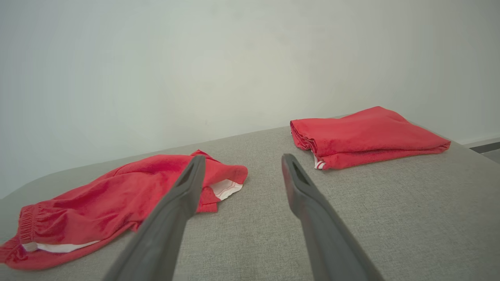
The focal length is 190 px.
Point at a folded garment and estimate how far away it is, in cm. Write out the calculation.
Location: (363, 137)
Edge pixels: (297, 147), (422, 127)
Size in pixels = √((422 - 297)² + (147 - 127)²) = 127 px
Physical size ≈ 21.0 cm
Depth = focal length · physical size / size in pixels = 190 · 21.0 / 127 = 31.4 cm
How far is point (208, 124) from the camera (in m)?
0.64
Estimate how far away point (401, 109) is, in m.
0.62
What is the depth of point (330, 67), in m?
0.56
